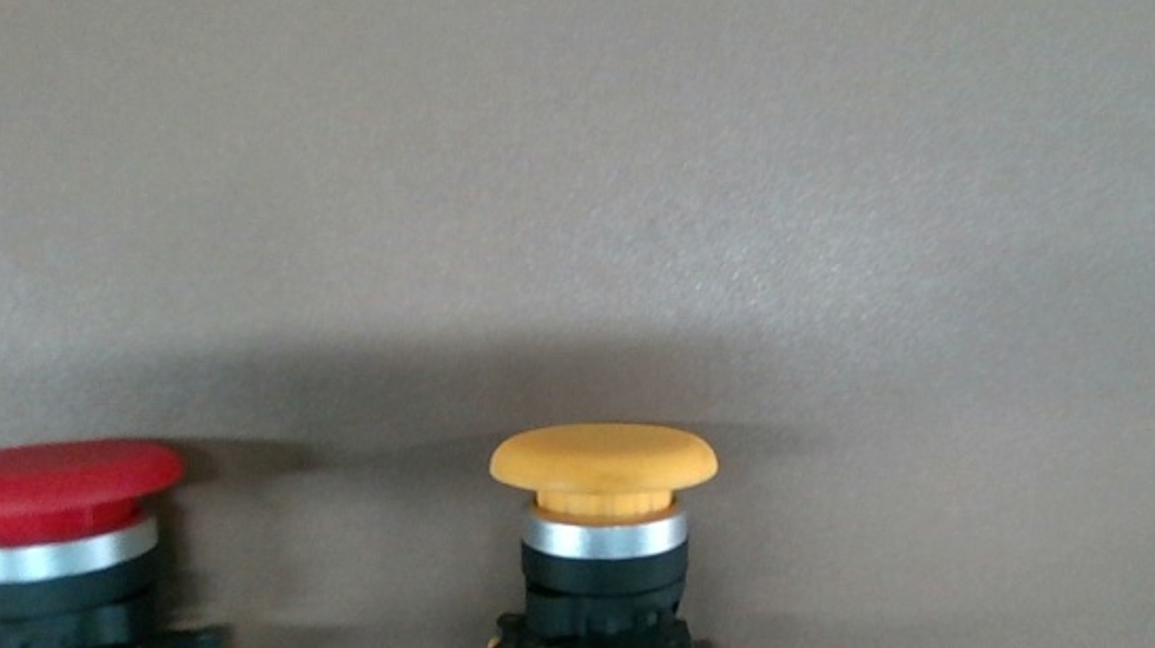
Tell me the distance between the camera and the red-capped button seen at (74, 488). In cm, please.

About 13.9 centimetres.

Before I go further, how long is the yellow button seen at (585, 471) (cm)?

Maybe 4.0 centimetres.

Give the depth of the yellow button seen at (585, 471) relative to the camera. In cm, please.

Around 14.0 centimetres.

